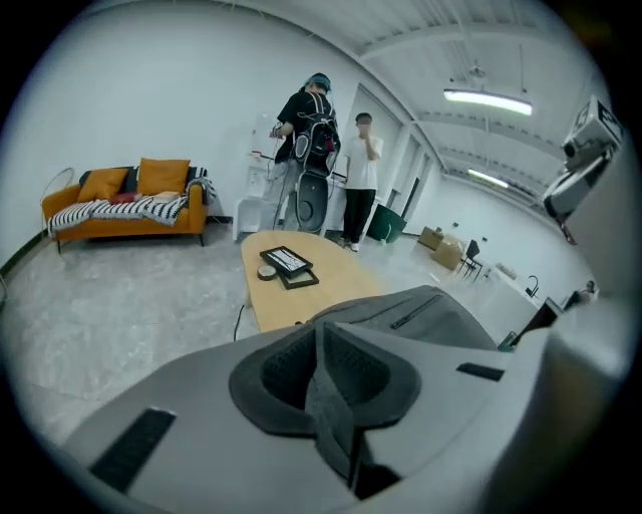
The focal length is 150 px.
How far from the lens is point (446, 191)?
4053 mm

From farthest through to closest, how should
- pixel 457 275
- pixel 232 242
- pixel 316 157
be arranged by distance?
pixel 457 275, pixel 232 242, pixel 316 157

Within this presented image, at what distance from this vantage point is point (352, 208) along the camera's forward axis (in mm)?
1845

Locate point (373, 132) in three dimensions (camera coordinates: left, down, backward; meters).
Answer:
(-1.004, -2.218, -2.224)

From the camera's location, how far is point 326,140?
925 millimetres

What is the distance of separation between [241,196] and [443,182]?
19.924ft

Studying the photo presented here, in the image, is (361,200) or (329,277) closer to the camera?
(329,277)

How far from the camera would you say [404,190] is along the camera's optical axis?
11.637 feet

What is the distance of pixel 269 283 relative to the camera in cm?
40.9

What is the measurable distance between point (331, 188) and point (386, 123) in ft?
7.002

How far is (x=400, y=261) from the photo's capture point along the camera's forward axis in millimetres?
2142

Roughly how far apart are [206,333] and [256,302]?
535mm

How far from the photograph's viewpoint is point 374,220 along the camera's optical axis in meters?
2.651

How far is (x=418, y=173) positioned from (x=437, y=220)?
1958 millimetres

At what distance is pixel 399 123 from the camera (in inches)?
94.46

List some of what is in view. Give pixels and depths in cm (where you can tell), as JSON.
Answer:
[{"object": "backpack", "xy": [319, 141], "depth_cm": 92.1}, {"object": "orange sofa", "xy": [130, 228]}]

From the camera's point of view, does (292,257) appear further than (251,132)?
No

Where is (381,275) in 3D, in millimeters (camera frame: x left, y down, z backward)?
(-699, 245, -1591)
